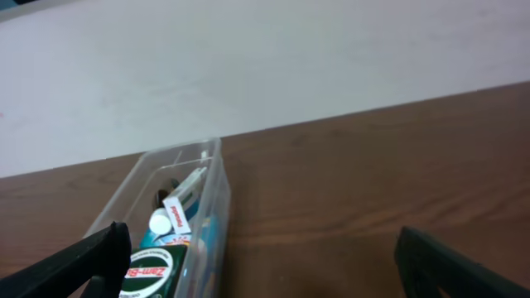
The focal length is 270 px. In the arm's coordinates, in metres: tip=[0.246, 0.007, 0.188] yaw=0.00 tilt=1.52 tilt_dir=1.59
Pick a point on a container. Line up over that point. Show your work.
Container: pixel (168, 162)
Where the gripper would land: below the image
Gap right in the image: about -0.191 m
Gap up in the image: about 0.308 m
Image right, in the arm's axes = (cos(yaw), sin(yaw)) = (cos(0.00), sin(0.00)) = (1.000, 0.000)
Image up, in the arm's axes = (-sin(yaw), cos(yaw)) = (0.000, 1.000)
Move = gap right * image right + gap up * image up = -0.191 * (1.000, 0.000) + 0.308 * (0.000, 1.000) = (-0.191, 0.308) m
New position = tip + move = (0.246, 0.007) + (-0.191, 0.308) = (0.055, 0.315) m
Distance to move = sqrt((-0.191)^2 + 0.308^2) = 0.362 m
Already lined up (within 0.02 m)? 0.362 >= 0.02, so no
